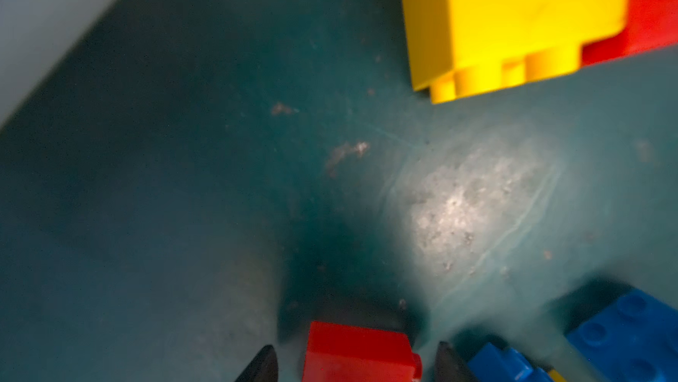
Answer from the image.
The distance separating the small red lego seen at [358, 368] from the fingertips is 0.008 m.
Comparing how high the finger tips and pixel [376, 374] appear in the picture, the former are higher.
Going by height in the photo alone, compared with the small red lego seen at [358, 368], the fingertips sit higher.
